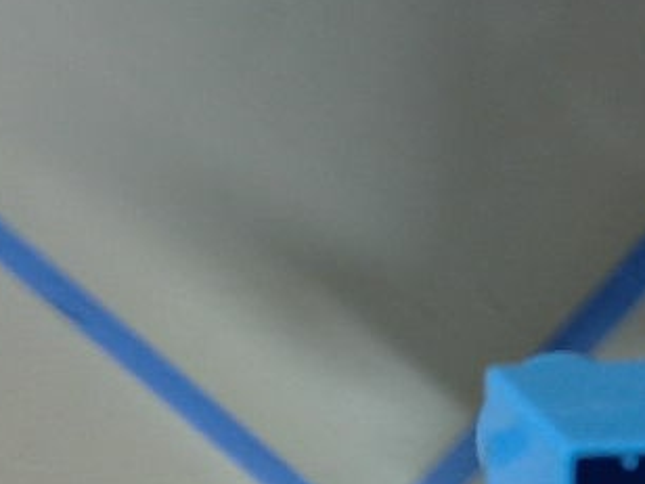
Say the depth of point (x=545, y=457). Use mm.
108 mm
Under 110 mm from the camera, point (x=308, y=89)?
nope
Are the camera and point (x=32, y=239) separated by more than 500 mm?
nope
